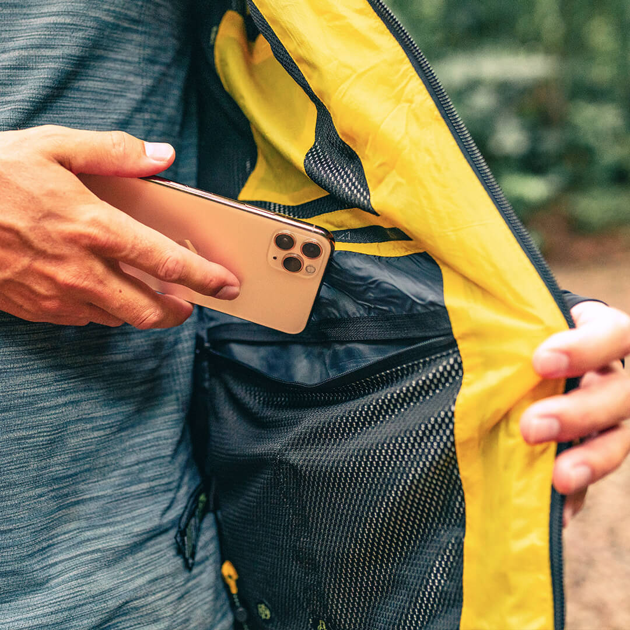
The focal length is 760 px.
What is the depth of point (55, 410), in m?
0.46
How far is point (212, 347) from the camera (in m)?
0.53
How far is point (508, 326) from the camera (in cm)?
37.4
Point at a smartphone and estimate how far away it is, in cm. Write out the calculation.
Position in the image: (230, 244)
Endpoints: (81, 174), (317, 291)
Apparent size = √((317 - 81)² + (291 - 174)²) = 263 px
True size ≈ 16.0 cm
Distance = focal length × true size / apparent size = 760 × 16.0 / 263 = 46.2 cm
